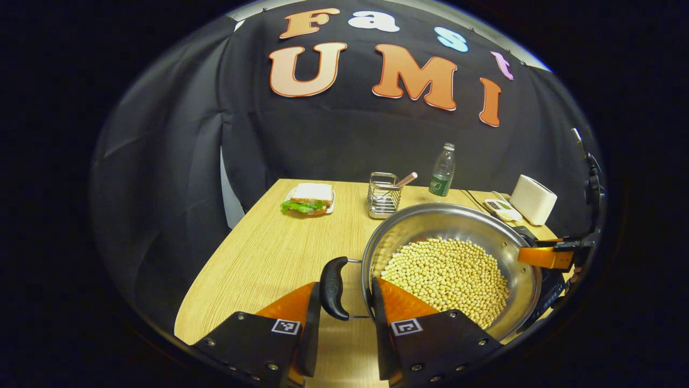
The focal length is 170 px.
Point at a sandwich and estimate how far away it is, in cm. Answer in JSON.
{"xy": [309, 201], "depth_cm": 42.7}
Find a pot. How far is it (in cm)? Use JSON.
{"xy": [424, 221], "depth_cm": 24.9}
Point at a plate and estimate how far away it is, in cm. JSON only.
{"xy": [331, 208], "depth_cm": 46.9}
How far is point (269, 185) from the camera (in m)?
0.781
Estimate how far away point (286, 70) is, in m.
0.476
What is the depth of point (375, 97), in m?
0.546
